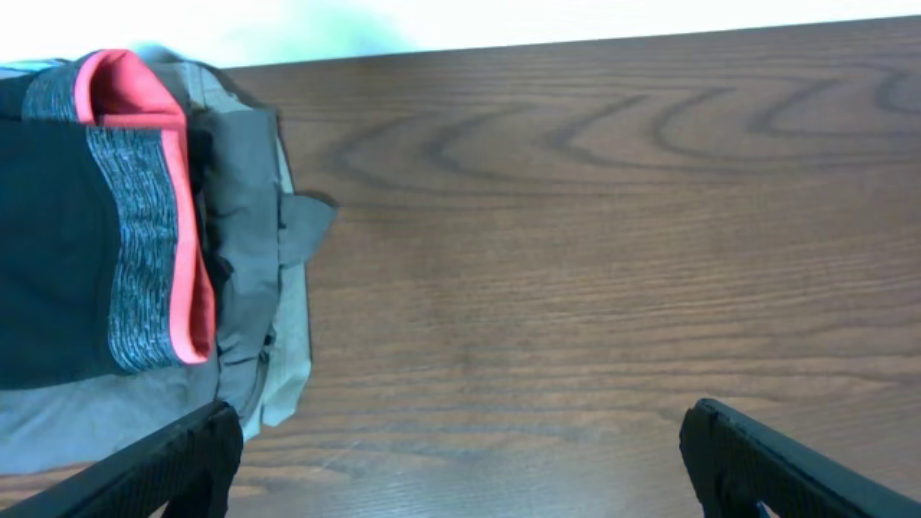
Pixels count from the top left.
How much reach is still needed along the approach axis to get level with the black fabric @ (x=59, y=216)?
184 mm
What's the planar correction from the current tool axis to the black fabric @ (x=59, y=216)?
238 mm to the left / 25 mm down
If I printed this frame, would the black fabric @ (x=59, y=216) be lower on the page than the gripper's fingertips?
no
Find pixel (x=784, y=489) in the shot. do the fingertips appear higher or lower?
higher
